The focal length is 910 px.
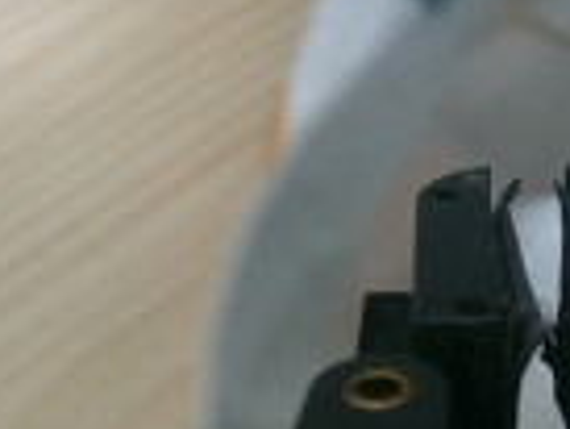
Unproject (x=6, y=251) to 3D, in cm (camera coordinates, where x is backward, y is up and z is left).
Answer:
(-22.8, -0.8, 6.3)

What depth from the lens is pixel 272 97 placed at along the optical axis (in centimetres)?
24.1

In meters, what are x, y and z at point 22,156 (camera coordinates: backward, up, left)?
(-0.244, 0.015, 0.064)

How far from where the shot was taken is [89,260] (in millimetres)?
223

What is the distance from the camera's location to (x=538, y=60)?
0.704 ft

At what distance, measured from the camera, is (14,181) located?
240 mm

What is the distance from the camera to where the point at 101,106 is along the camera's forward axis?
0.819 ft

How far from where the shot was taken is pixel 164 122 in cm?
24.3

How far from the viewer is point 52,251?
0.226 m

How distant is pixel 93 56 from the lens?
261 millimetres

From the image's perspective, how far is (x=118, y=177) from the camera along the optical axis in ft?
0.770
